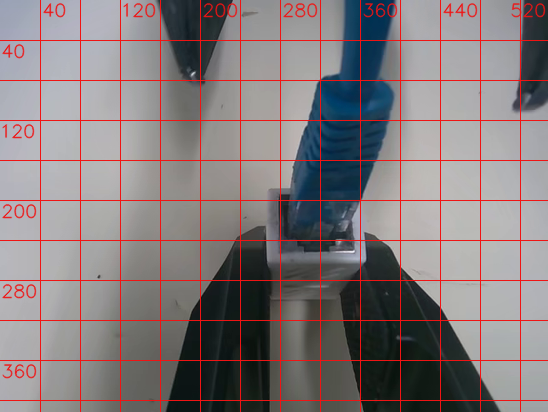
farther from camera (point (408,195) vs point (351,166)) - point (408,195)
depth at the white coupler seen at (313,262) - 7.2 cm
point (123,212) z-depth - 10.8 cm
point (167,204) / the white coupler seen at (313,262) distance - 5.9 cm
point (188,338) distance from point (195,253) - 4.5 cm
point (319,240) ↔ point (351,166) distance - 1.9 cm
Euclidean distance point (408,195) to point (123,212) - 9.3 cm
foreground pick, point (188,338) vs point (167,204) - point (188,338)
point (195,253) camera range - 10.4 cm
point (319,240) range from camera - 7.1 cm
